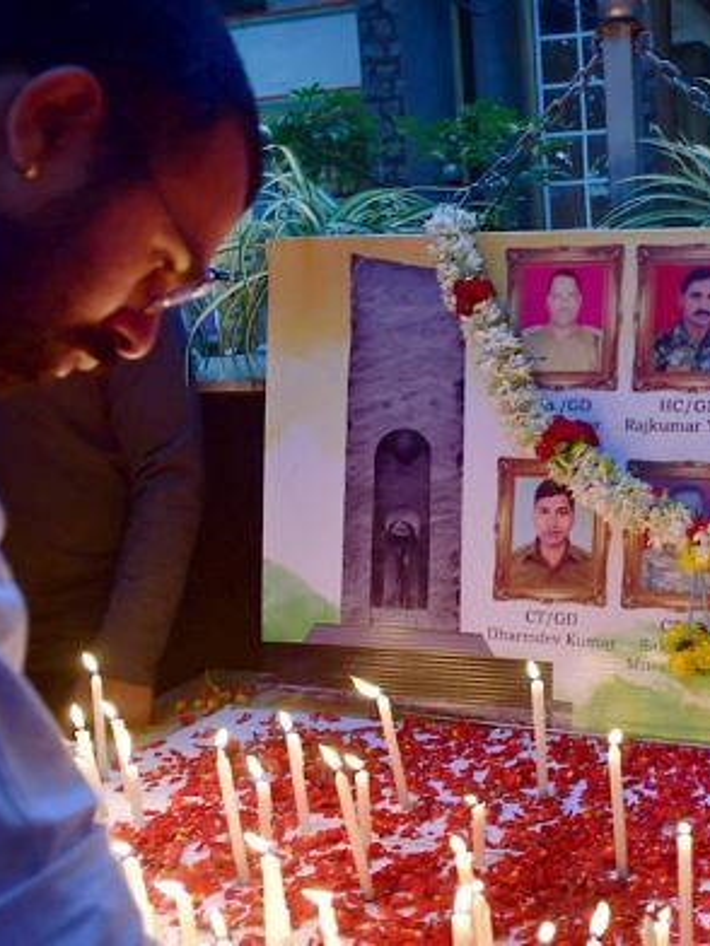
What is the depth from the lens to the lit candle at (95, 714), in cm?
240.4
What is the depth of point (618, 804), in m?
1.961
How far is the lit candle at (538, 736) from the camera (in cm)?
229.9
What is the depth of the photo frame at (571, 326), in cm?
246.9
